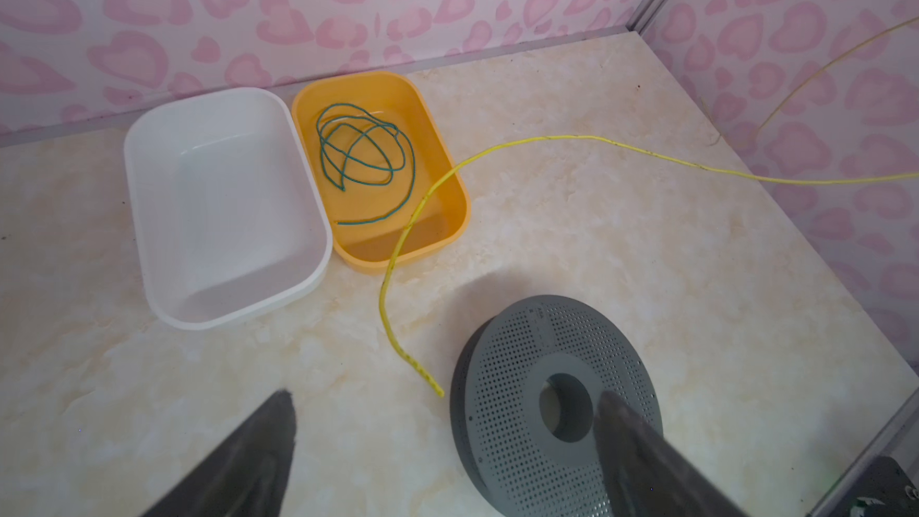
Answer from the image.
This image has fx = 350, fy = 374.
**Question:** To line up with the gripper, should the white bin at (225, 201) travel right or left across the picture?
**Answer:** right

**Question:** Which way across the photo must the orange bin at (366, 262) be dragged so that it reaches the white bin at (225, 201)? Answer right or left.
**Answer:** left

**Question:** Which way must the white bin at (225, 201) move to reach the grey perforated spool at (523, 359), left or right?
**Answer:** right

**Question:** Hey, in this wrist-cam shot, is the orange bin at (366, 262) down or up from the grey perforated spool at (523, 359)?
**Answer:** up

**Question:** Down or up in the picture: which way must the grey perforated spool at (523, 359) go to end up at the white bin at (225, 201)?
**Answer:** up

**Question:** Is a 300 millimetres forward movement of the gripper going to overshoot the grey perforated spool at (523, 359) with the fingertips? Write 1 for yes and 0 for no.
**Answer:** 1

